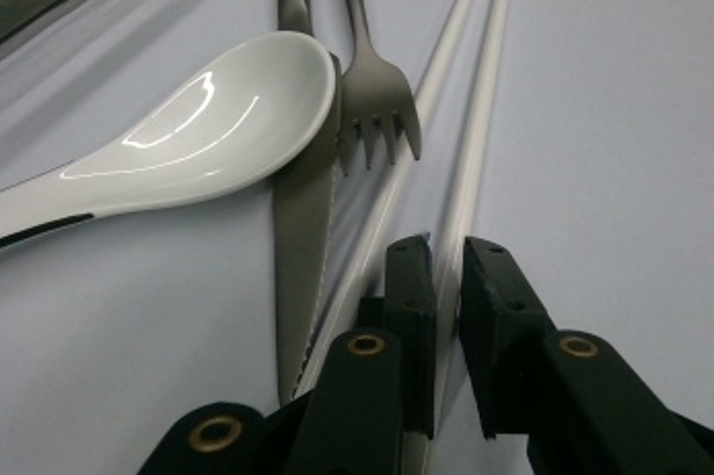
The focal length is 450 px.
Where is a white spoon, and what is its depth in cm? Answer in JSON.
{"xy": [237, 120], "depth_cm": 11.8}
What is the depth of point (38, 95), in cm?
13.3
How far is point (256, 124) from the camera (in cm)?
11.7
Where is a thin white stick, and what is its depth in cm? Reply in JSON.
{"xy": [365, 264], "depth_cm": 11.6}
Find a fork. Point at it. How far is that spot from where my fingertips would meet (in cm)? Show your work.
Where the fingertips would meet: pixel (443, 276), depth: about 11.4 cm
Fork: pixel (377, 91), depth: about 14.1 cm
Ahead = object depth - fingertip depth = 14.1 - 11.4 = 2.7 cm
Right of the fingertips: about -1.8 cm
Down from the fingertips: about -5.7 cm
Straight-line distance = sqrt(ahead^2 + right^2 + down^2) = sqrt(2.7^2 + (-1.8)^2 + (-5.7)^2) = 6.6 cm
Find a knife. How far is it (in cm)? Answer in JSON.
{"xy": [307, 177], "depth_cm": 12.2}
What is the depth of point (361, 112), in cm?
13.6
